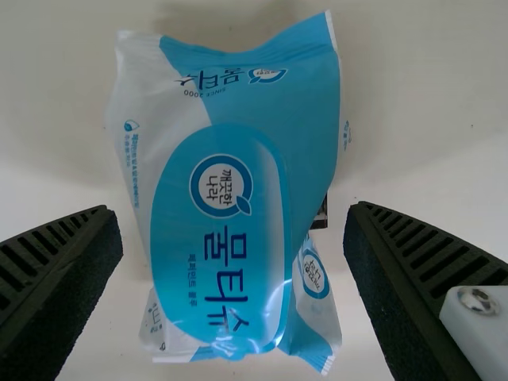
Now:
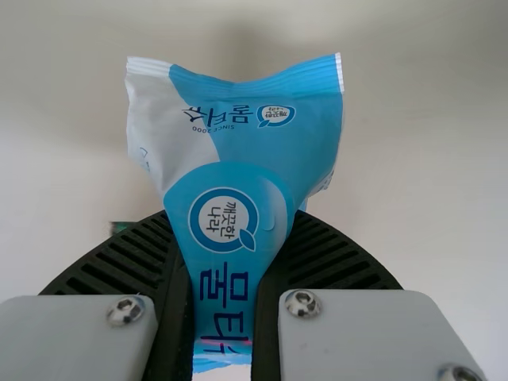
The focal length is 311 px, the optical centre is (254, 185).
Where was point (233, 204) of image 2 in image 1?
moved
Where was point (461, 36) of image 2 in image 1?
out of view
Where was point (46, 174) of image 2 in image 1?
[95, 66]
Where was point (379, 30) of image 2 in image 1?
out of view
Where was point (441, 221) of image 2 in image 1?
out of view
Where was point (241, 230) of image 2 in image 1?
moved
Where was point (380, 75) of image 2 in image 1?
out of view
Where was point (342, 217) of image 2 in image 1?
[484, 83]
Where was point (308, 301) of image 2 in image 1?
on the gripper
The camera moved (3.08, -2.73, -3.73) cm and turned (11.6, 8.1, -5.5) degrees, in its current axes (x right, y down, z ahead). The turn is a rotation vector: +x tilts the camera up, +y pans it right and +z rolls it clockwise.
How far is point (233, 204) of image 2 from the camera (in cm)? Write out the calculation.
Same point in image 1: it moved, so can't triangulate
Estimated depth ≈ 8.7 cm
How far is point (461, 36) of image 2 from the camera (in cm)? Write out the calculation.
Same point in image 1: out of view, so can't triangulate
Estimated depth ≈ 19.1 cm
